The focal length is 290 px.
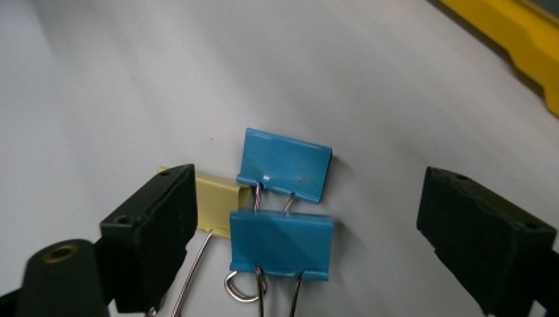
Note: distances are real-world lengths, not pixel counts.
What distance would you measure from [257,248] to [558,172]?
14.0cm

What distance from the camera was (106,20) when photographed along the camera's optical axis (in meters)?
0.210

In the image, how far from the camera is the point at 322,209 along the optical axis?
0.453 feet

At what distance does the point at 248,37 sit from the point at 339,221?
12.8 centimetres

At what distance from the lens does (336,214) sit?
0.448 ft

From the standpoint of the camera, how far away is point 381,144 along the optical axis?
146mm

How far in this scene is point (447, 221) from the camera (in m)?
0.079

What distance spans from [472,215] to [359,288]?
0.070 meters

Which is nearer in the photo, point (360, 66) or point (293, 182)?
point (293, 182)

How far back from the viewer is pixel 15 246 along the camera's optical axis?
153 millimetres

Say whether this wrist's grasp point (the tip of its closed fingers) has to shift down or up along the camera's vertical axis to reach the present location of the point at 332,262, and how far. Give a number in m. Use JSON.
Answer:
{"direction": "down", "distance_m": 0.040}

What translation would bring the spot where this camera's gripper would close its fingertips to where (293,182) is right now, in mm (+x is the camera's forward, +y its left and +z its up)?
(22, 2, -5)

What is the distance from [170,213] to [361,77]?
0.425 feet

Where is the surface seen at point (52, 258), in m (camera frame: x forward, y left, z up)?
(0.057, 0.046, -0.020)

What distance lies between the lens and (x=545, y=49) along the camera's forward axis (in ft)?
0.420

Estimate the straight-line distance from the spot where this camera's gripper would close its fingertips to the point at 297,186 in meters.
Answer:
0.023

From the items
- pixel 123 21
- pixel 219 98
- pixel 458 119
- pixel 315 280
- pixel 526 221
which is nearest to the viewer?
pixel 526 221

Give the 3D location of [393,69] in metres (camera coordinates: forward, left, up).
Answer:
(0.161, -0.064, 0.050)

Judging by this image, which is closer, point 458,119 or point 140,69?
point 458,119

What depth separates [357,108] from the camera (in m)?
0.155

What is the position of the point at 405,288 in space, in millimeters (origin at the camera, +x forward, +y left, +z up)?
(121, -54, -55)

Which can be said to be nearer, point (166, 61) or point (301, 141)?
point (301, 141)

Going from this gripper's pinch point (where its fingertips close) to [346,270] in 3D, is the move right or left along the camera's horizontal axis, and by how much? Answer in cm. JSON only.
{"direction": "right", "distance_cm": 2.1}

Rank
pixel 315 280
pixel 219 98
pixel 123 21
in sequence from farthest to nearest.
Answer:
pixel 123 21 → pixel 219 98 → pixel 315 280

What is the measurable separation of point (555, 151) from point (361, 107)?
0.090 m

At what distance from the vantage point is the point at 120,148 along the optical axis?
6.57 inches

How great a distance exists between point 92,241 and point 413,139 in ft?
0.569
